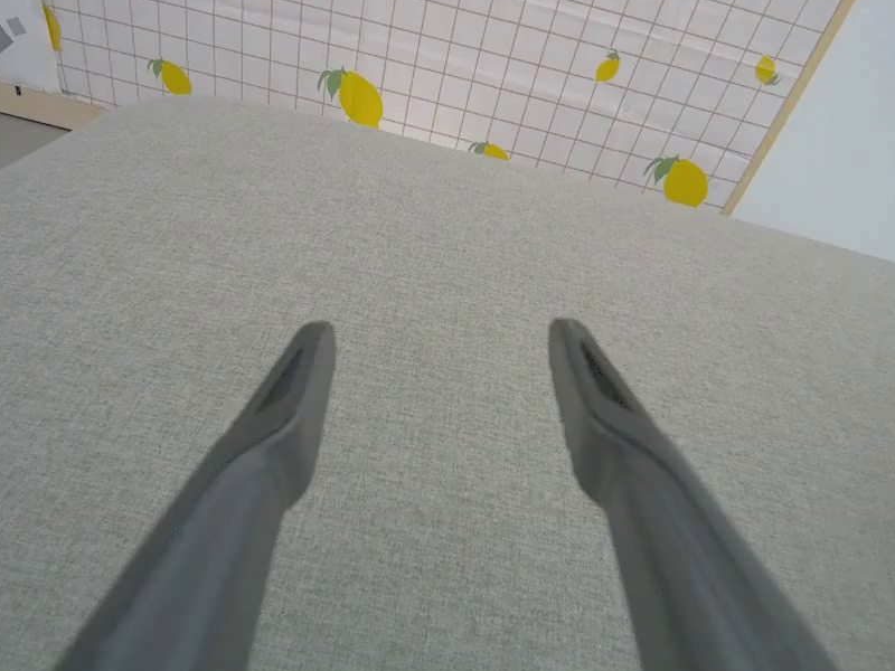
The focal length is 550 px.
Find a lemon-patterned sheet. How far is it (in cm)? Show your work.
Location: (583, 47)
Endpoints: (60, 63), (806, 63)
Span in pixels = 806 - 60 = 746 px
Actual span ≈ 124.1 cm
Distance = focal length * actual span / span in pixels = 550 * 124.1 / 746 = 91.5 cm
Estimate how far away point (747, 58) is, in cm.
81.4
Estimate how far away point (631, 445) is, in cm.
7.6
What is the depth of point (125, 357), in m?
0.220
